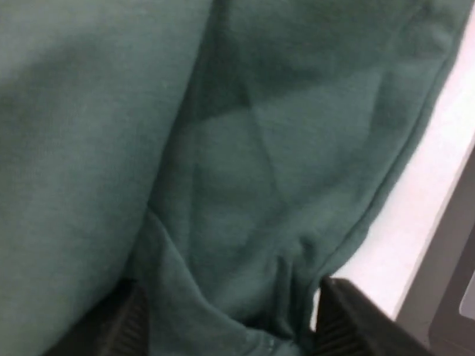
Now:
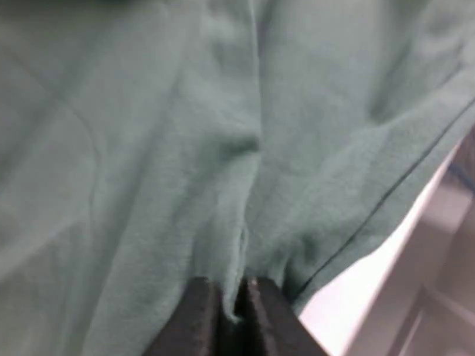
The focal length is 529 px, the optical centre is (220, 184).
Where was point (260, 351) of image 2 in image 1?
on the gripper
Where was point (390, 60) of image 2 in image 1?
out of view
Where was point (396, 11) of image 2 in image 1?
out of view
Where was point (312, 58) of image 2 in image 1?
out of view
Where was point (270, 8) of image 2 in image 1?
out of view
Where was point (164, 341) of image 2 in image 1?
on the gripper
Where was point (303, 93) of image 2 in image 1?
out of view
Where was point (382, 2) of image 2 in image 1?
out of view
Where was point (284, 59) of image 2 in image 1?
out of view
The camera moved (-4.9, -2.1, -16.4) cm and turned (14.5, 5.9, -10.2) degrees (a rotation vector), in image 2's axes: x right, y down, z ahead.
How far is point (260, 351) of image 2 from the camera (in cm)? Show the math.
In image 1: it moves with the camera, so can't triangulate
Estimated depth ≈ 8.7 cm
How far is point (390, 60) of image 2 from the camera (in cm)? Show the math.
In image 1: out of view, so can't triangulate
Estimated depth ≈ 14.4 cm
